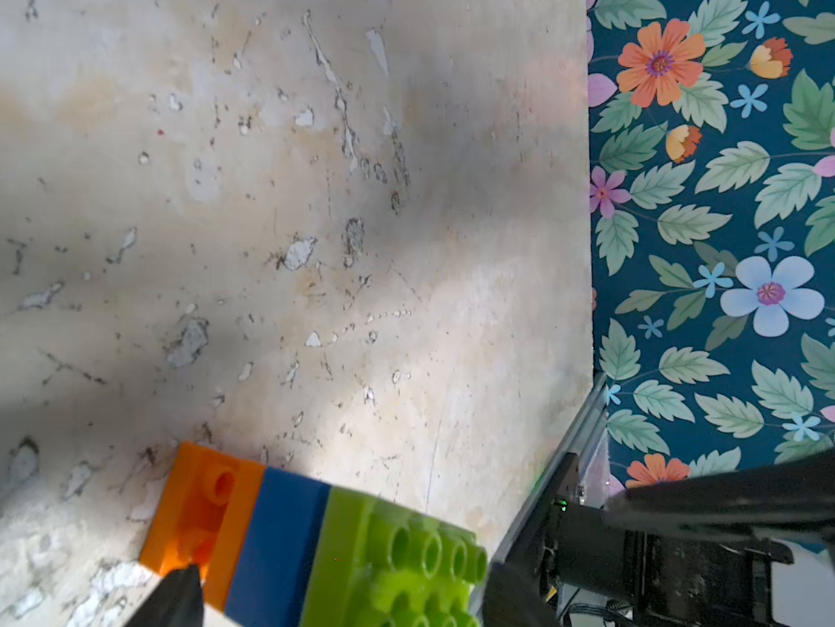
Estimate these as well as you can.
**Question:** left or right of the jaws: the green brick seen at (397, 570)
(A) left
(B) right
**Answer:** B

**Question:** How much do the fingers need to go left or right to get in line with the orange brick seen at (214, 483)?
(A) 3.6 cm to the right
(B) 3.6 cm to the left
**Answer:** B

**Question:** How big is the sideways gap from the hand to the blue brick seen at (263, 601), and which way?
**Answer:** 1.8 cm to the left

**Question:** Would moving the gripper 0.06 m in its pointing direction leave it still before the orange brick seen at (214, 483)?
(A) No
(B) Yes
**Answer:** A

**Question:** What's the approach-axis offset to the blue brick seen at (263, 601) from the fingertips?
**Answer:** 0.7 cm

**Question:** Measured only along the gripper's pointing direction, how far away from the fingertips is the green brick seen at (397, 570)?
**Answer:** 1.0 cm

